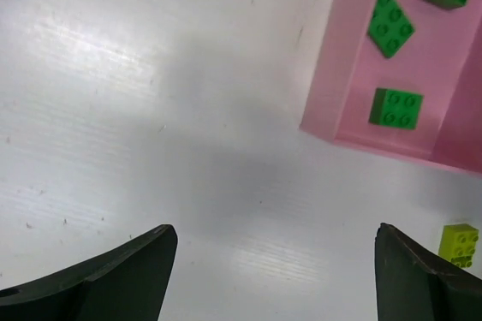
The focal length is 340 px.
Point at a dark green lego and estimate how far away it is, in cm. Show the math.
Position in the image: (390, 28)
Edges: (369, 34), (402, 11)
Apparent size = √((402 - 369)² + (34 - 11)²) = 40 px
Physical size ≈ 3.3 cm
Distance from the camera = focal length · physical size / apparent size = 340 · 3.3 / 40 = 28.1 cm
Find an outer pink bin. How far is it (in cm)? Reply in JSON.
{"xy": [473, 58], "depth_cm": 30.9}
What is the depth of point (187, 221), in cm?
29.9
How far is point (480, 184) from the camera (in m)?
0.373
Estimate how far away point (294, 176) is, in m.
0.312
